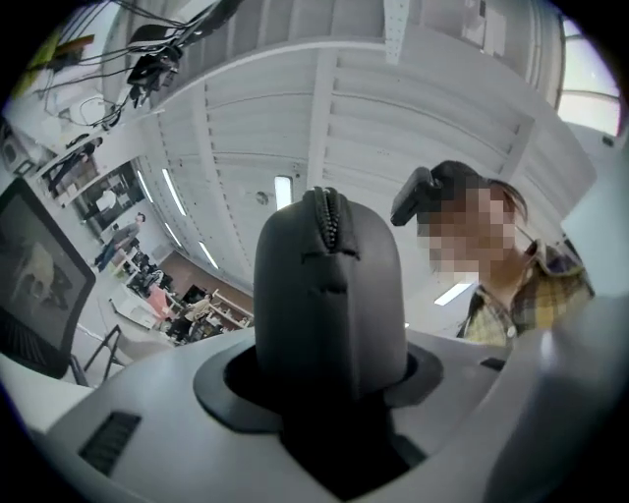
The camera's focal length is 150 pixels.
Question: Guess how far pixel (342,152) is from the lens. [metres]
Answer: 1.427

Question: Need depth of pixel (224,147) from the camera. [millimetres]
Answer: 1803

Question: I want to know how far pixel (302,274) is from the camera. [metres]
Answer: 0.058

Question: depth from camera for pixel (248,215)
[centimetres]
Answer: 264.7

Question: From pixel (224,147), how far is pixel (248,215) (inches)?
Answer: 49.4

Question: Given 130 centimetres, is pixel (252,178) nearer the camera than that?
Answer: nope

